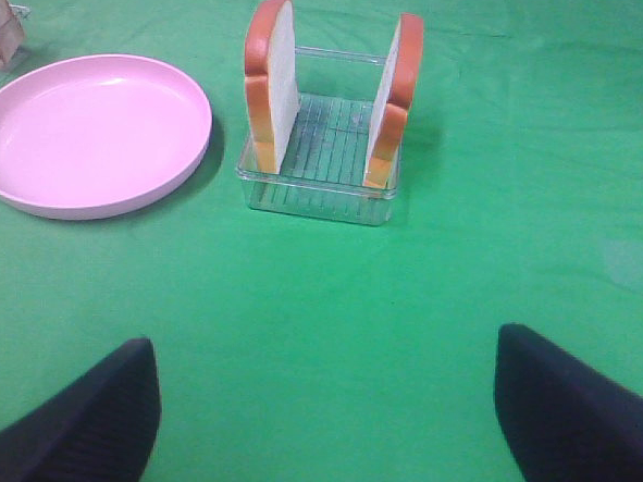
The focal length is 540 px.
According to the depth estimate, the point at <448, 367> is 38.6 centimetres from the camera.
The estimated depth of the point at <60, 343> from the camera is 38.1 centimetres.
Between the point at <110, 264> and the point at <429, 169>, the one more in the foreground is the point at <110, 264>.
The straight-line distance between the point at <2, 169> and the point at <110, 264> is 14.0 centimetres.
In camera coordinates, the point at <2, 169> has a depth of 46.4 centimetres.
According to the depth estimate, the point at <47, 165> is 47.4 centimetres from the camera.
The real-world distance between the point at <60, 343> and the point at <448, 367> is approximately 27.1 centimetres.
